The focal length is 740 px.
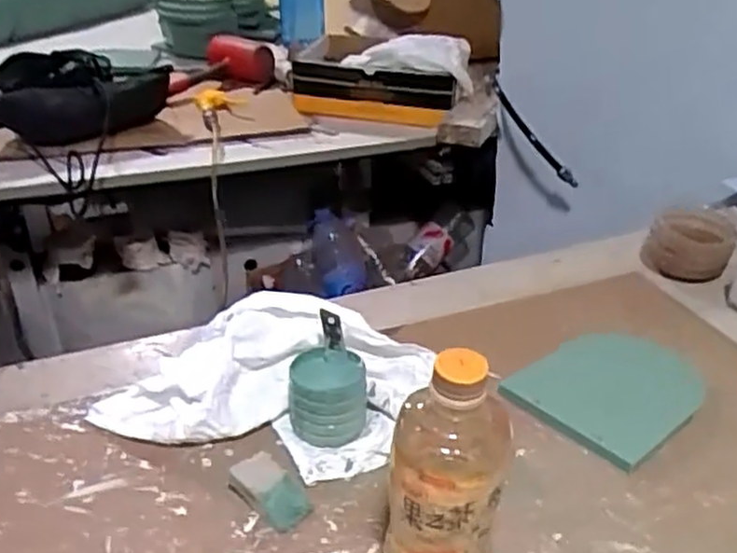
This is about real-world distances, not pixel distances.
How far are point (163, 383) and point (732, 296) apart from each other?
64.1 cm

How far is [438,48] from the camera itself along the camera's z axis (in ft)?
5.090

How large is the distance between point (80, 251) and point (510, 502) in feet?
4.297

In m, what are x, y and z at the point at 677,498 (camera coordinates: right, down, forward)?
(0.261, 0.187, 0.592)

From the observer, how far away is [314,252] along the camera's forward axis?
1765mm

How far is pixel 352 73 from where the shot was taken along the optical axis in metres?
1.447

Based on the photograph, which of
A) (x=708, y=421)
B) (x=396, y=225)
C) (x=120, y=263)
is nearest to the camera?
(x=708, y=421)

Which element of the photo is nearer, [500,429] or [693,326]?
[500,429]

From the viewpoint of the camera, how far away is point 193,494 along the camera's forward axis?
1.940 ft

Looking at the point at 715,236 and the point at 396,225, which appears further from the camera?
the point at 396,225

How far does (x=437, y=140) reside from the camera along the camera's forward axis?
4.507 feet

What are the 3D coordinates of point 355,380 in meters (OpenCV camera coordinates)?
(-0.009, 0.088, 0.613)

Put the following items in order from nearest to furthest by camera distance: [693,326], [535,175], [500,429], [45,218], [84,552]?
[500,429]
[84,552]
[693,326]
[535,175]
[45,218]

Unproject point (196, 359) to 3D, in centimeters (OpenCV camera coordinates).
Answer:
(-15.6, 7.8, 68.1)

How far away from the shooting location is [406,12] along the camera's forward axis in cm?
174.5

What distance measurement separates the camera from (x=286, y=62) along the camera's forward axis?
1.787m

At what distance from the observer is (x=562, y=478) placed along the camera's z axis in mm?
601

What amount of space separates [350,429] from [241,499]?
113 mm

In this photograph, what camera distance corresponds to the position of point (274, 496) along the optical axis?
567 millimetres

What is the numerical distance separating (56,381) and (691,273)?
0.737 metres

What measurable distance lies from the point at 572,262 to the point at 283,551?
553 mm

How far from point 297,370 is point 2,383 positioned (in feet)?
1.007

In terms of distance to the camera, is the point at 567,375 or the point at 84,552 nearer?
the point at 84,552
